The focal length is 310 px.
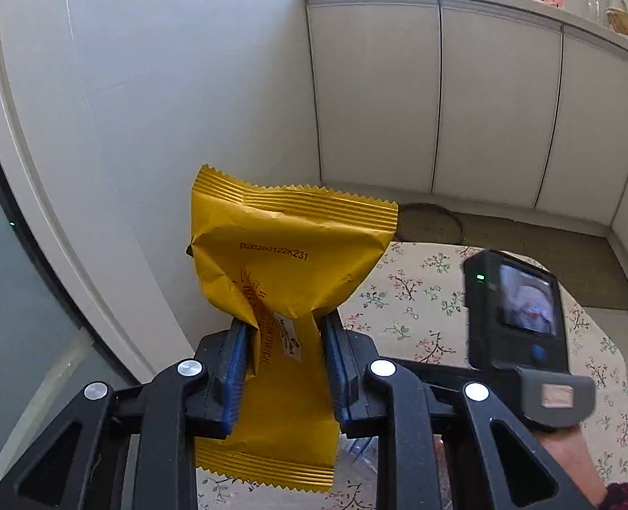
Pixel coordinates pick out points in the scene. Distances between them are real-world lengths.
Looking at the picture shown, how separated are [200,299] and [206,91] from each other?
35.7 cm

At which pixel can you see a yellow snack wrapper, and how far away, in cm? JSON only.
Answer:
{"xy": [289, 267], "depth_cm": 9.9}

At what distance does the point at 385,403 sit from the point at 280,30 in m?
0.797

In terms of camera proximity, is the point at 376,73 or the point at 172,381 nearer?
the point at 172,381

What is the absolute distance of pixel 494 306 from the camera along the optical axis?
153 millimetres

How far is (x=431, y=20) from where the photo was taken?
0.636 m

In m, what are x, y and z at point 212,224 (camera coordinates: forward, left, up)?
(0.097, 0.033, 0.010)

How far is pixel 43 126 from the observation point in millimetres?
122

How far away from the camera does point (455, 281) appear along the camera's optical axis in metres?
0.446

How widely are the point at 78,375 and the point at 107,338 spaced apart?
4.4 centimetres

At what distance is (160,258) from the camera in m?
0.411

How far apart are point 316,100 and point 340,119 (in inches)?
3.82

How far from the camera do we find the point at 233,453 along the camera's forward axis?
0.315 feet

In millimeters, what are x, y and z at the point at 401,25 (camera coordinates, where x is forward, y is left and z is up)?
(674, -261, 628)

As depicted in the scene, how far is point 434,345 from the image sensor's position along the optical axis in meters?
0.372

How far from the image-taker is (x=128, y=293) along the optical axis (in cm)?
22.3

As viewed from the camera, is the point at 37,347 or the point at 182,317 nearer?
the point at 37,347

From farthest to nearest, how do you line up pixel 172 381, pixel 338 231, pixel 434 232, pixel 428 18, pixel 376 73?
pixel 434 232 > pixel 376 73 > pixel 428 18 > pixel 338 231 > pixel 172 381
